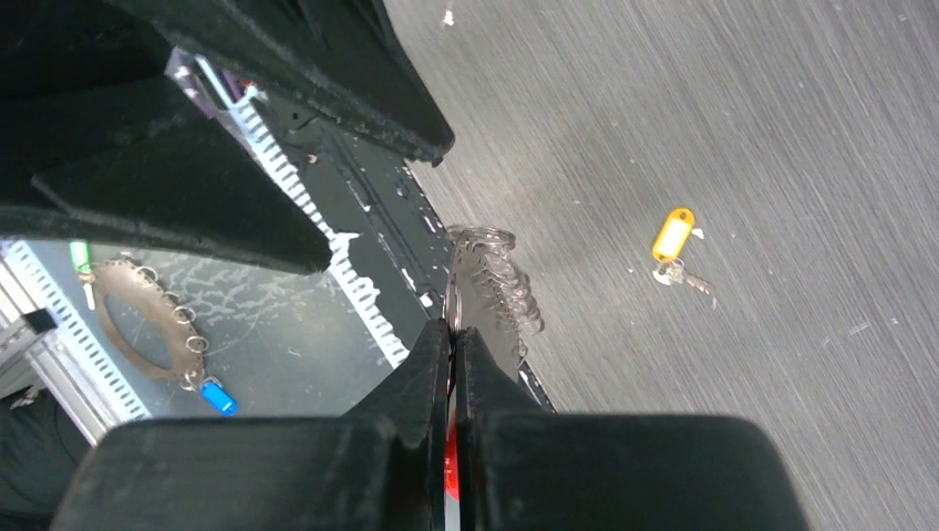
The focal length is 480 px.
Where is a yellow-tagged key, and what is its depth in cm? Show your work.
Pixel: (679, 221)
Edges: (661, 261), (687, 208)
Size in pixels = √((687 - 661)² + (261 - 208)²) = 59 px
Actual size ≈ 4.9 cm
Distance = focal length · actual size / size in pixels = 480 · 4.9 / 59 = 39.9 cm
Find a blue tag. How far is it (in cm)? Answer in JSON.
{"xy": [216, 397], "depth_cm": 56.0}
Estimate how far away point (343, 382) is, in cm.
52.4
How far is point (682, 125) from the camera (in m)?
0.387
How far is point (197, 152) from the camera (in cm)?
14.3
